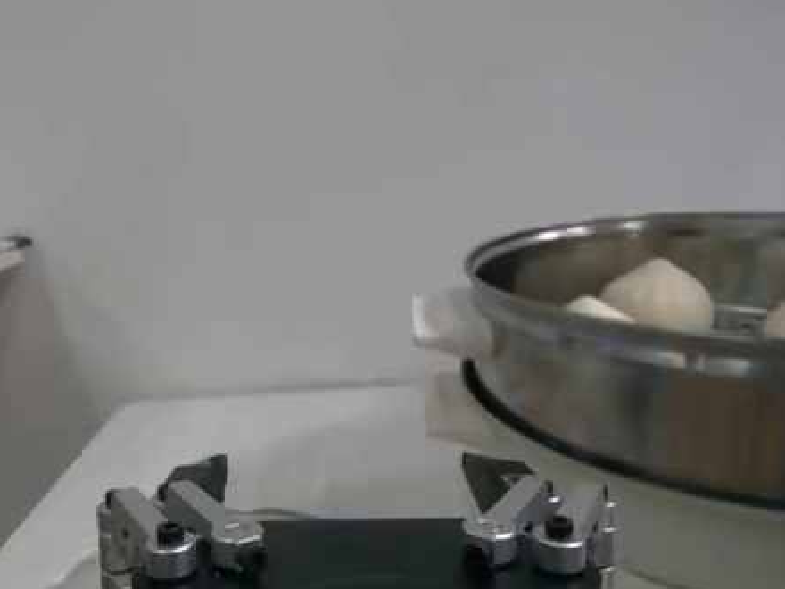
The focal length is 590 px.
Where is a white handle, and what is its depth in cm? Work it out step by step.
Pixel: (450, 323)
Opposite edges: (413, 323), (487, 323)
Size in the image = 487 - 413 = 74 px
Real size ~ 4.4 cm
Depth = focal length * real size / size in the image = 590 * 4.4 / 74 = 35.1 cm
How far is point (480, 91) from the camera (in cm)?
62.0
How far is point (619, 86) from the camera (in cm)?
60.9
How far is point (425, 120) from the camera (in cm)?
63.3
